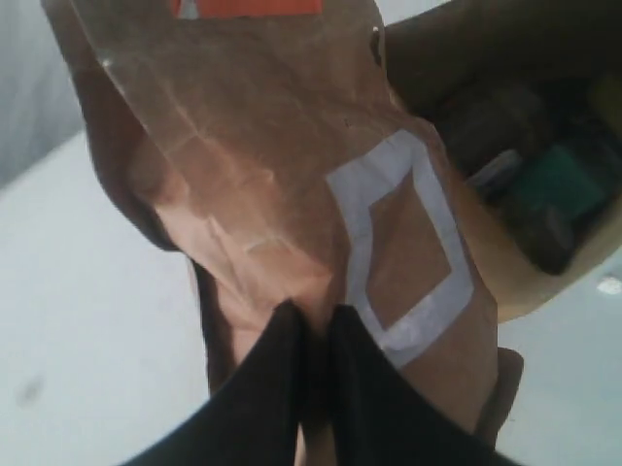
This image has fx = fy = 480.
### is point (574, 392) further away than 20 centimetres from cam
Yes

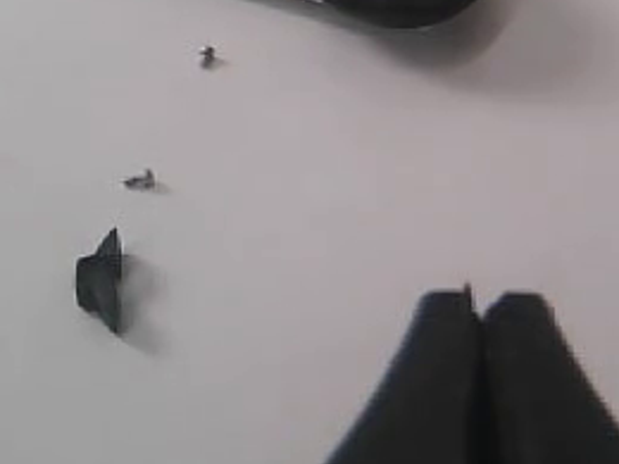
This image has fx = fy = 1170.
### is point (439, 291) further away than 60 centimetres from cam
No

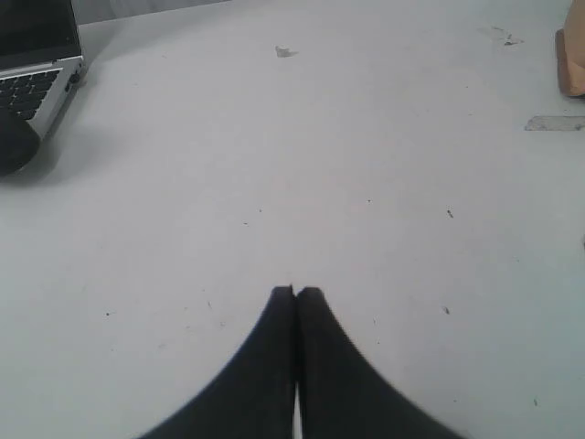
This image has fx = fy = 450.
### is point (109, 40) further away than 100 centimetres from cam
No

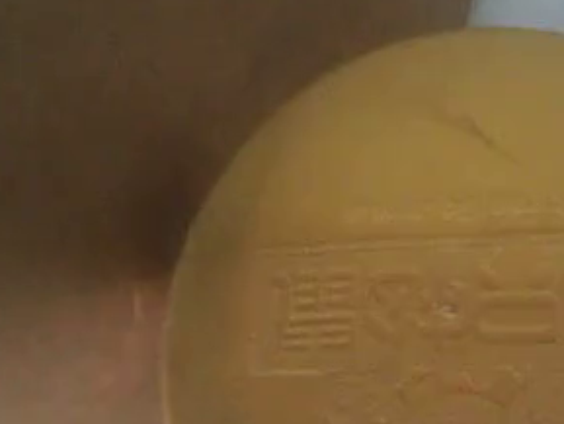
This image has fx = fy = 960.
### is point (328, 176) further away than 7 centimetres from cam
Yes

